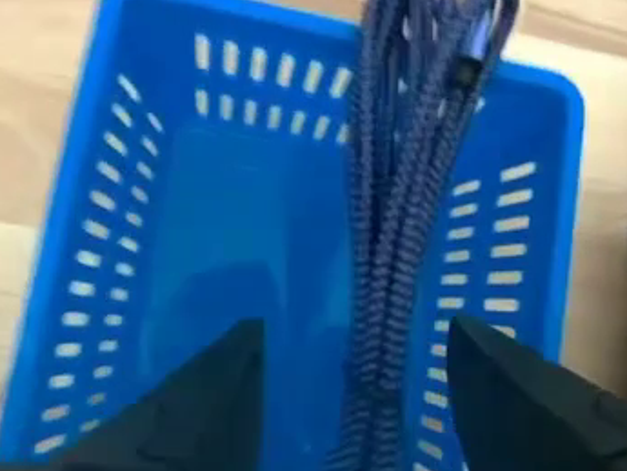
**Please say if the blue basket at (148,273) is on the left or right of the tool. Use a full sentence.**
Relative to my fingers, the blue basket at (148,273) is on my left.

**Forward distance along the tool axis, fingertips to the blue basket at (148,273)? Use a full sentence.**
The approach depth from the fingertips to the blue basket at (148,273) is about 63 mm.

